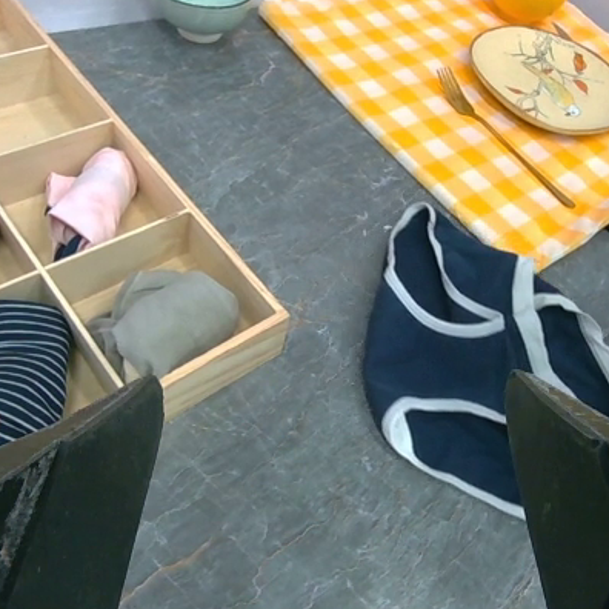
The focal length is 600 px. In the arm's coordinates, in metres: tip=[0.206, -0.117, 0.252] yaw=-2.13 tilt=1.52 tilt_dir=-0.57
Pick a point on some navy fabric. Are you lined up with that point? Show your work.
Navy fabric: at (434, 369)
Where the gripper would land if it went straight down: (258, 598)
Gap right in the picture ≈ 0.117 m
Gap up in the picture ≈ 0.159 m
Picture right, in the arm's axes = (cos(yaw), sin(yaw)) = (cos(-2.13), sin(-2.13)) = (-0.531, -0.848)
Picture up, in the arm's axes = (-sin(yaw), cos(yaw)) = (0.848, -0.531)
Move = gap right × picture right + gap up × picture up = 0.117 × (-0.531, -0.848) + 0.159 × (0.848, -0.531) = (0.073, -0.184) m
Goal = tip + move = (0.206, -0.117) + (0.073, -0.184) = (0.279, -0.301) m
Length of the move = √(0.073² + (-0.184)²) = 0.198 m
Lined up (within 0.02 m)? 0.198 ≥ 0.02, so no
